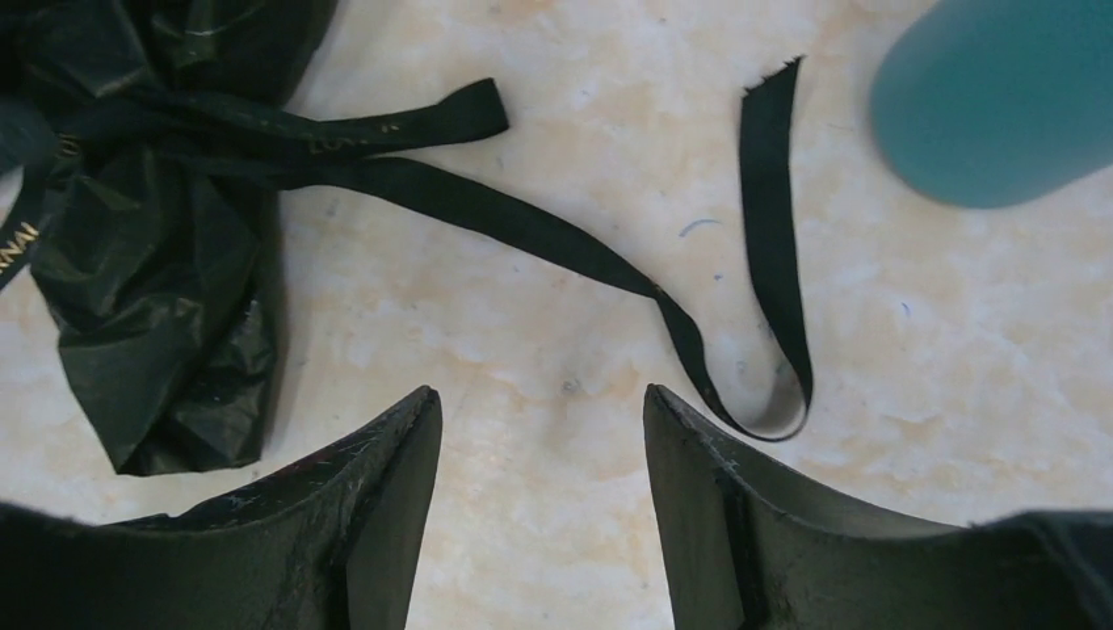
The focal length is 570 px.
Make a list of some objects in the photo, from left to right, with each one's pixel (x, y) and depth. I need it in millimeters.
black plastic bag: [154, 146], 257 mm
black ribbon: [217, 135], 257 mm
teal container: [981, 103], 210 mm

